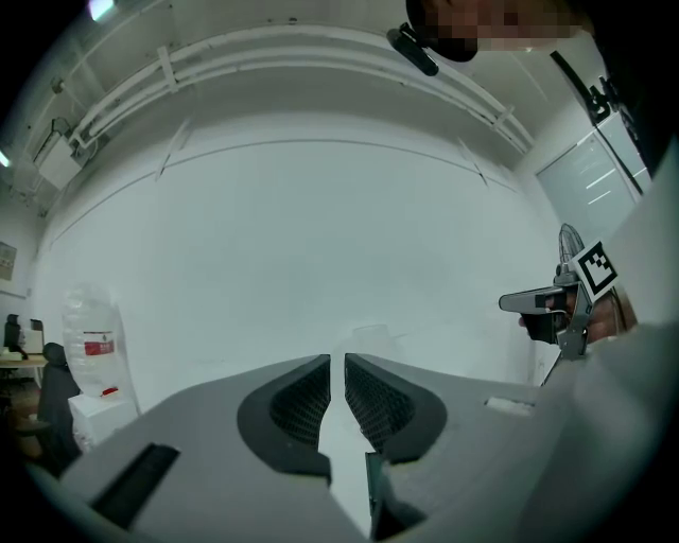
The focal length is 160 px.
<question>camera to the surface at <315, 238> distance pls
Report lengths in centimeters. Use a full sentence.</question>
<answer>The surface at <315, 238> has a depth from the camera of 66.3 centimeters.</answer>
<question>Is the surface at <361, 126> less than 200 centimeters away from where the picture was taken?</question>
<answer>Yes</answer>
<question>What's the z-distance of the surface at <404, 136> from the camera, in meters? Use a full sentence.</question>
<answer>In camera coordinates, the surface at <404, 136> has a depth of 0.990 meters.</answer>
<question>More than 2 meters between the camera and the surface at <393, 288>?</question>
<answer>No</answer>
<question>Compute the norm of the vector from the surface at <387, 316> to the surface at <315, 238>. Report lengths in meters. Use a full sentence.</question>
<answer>Taking depth into account, the surface at <387, 316> and the surface at <315, 238> are 0.444 meters apart.</answer>
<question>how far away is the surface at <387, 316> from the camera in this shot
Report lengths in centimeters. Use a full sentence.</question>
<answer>The surface at <387, 316> has a depth from the camera of 62.9 centimeters.</answer>
